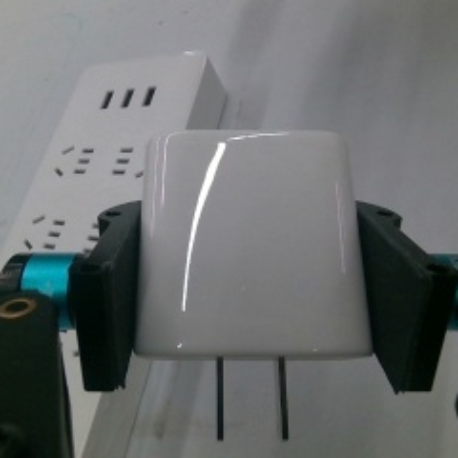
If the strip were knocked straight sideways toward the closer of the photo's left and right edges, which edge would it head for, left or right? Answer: left
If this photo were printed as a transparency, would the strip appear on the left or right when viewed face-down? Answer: right
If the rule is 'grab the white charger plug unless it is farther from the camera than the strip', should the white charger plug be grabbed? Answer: yes
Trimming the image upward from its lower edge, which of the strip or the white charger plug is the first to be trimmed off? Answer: the white charger plug
